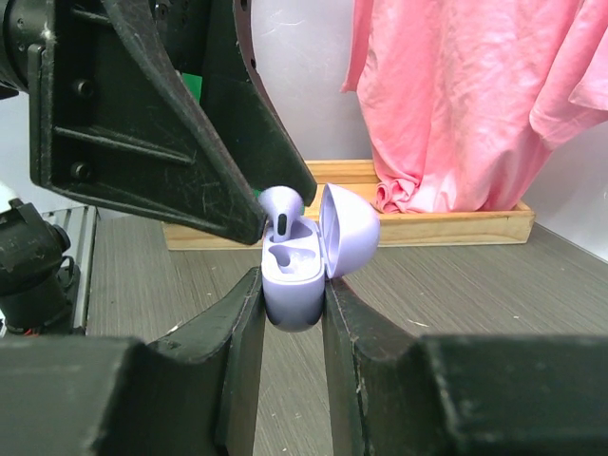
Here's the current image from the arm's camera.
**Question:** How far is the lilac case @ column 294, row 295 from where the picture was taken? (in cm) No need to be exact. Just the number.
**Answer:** 11

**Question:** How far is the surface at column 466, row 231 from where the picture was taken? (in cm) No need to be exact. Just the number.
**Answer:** 57

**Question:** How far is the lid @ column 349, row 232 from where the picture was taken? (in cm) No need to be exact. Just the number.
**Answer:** 11

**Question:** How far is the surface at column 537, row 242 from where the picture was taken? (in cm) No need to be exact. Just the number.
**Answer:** 59

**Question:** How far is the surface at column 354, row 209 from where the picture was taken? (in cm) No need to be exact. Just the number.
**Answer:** 12

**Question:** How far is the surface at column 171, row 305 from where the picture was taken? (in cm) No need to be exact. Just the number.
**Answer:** 48

